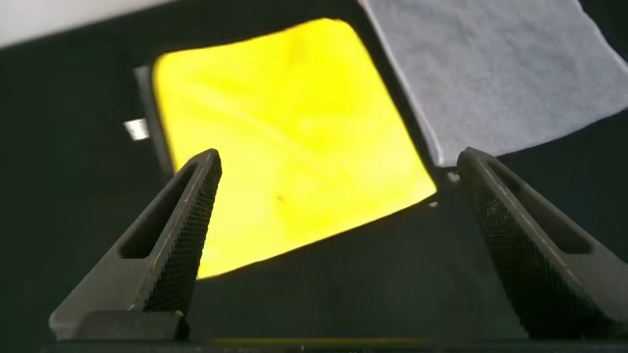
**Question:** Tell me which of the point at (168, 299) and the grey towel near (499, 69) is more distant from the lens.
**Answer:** grey towel near (499, 69)

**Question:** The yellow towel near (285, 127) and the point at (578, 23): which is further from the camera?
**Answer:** point at (578, 23)

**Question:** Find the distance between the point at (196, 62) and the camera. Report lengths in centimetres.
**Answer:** 39.1

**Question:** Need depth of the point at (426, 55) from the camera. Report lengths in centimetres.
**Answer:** 42.2

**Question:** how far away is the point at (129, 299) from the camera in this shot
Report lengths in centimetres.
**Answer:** 6.6

